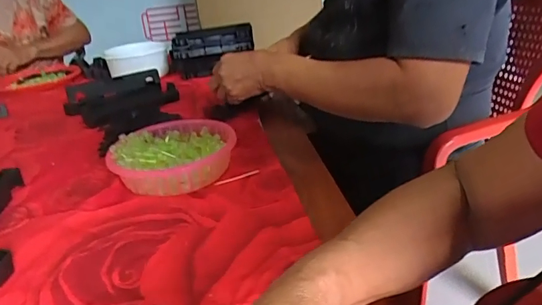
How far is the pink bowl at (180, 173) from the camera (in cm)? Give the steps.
Opposite edges: (105, 165), (237, 139)
Actual span ≈ 18.6 cm
Span in the image = √((237 − 105)² + (165 − 139)²) = 135 px
Focal length ≈ 450 px
Distance = focal length × actual span ÷ span in the image = 450 × 18.6 ÷ 135 = 62.0 cm
